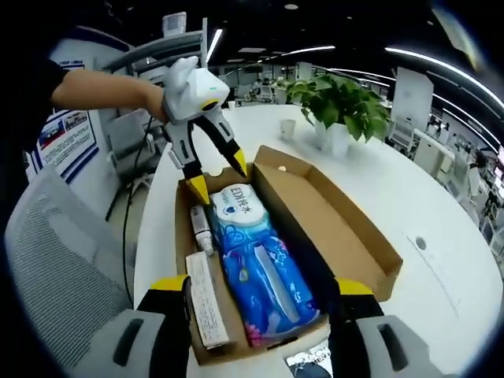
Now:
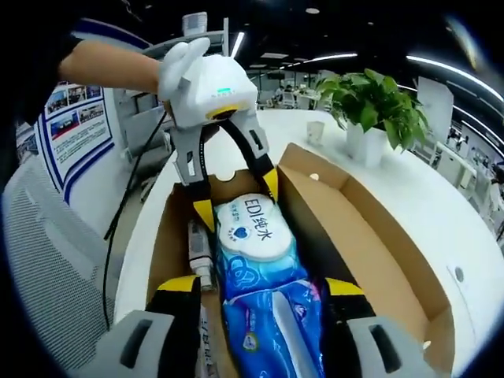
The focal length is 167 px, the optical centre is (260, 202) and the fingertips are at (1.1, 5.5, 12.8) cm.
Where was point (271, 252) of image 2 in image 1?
[251, 220]
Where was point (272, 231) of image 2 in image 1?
[251, 207]
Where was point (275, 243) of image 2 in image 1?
[253, 214]
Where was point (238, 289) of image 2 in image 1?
[232, 245]
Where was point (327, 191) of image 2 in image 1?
[292, 179]
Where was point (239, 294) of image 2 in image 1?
[233, 248]
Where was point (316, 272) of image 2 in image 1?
[282, 232]
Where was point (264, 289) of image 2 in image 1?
[249, 242]
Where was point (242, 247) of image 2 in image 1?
[233, 218]
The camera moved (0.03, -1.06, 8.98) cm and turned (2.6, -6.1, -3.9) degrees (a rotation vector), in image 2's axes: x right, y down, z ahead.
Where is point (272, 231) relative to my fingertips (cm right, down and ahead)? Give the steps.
In image 1: (251, 207)
Lens distortion: small
Corrected for the turn = (251, 207) rotated by (-2.6, 6.1, 3.9) degrees = (268, 215)
Parallax in y = 215 - 231 = -16 px
Pixels from centre = 215 - 202 = 13 px
Depth = (focal length * move down - pixels from centre * move ahead) / parallax = (167 * (-1.06) - 13 * 8.98) / (-16) = (-177.02 - 116.74) / (-16) = -293.76 / (-16) = 18.4 cm
Right of the camera = (x - centre x) * depth / focal length = (272 - 260) * 18.4 / 167 = 1.3 cm
Down from the camera = (y - centre y) * depth / focal length = (231 - 202) * 18.4 / 167 = 3.2 cm
Offset = (right, down, depth) - fingertips = (1.3, 3.2, 18.4) - (1.1, 5.5, 12.8) = (0.2, -2.3, 5.6) cm
Is that point where the fingertips would close? no
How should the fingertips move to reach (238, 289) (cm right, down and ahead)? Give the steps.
In image 1: (232, 245)
Lens distortion: too large to triangulate
Estimated depth ~ 13.8 cm
Right of the camera ~ -2.0 cm
Down from the camera ~ 8.1 cm
Offset = (right, down, depth) - fingertips = (-2.0, 8.1, 13.8) - (1.1, 5.5, 12.8) = (-3.1, 2.6, 1.0) cm
Is that point where the fingertips would close? no
